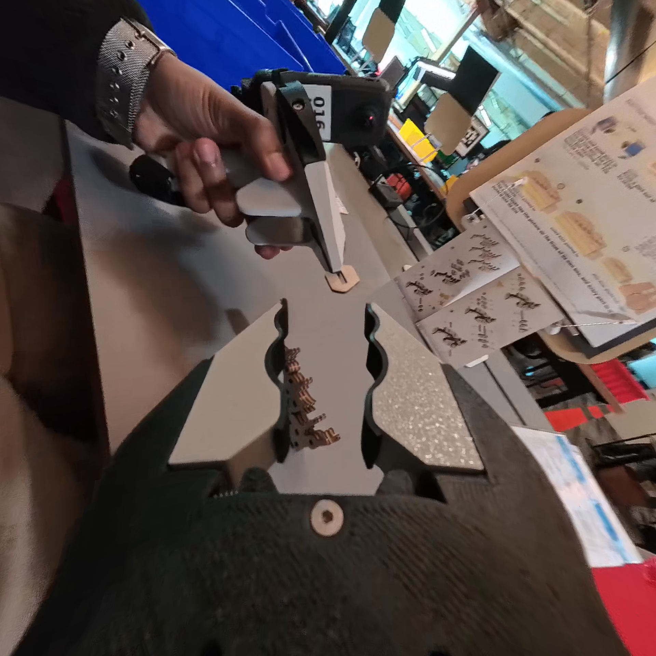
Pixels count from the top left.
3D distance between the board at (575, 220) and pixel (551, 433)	43 centimetres.
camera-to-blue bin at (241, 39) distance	35 centimetres.
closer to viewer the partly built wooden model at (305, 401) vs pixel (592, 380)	The partly built wooden model at (305, 401).
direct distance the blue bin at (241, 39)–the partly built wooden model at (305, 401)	46 centimetres.
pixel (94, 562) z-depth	5 centimetres.
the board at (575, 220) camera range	39 centimetres.
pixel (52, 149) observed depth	85 centimetres.
